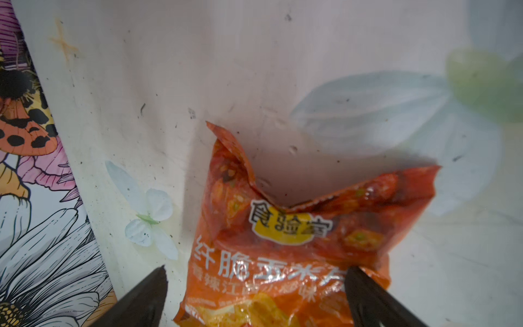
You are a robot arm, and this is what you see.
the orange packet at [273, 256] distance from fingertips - 1.6 centimetres
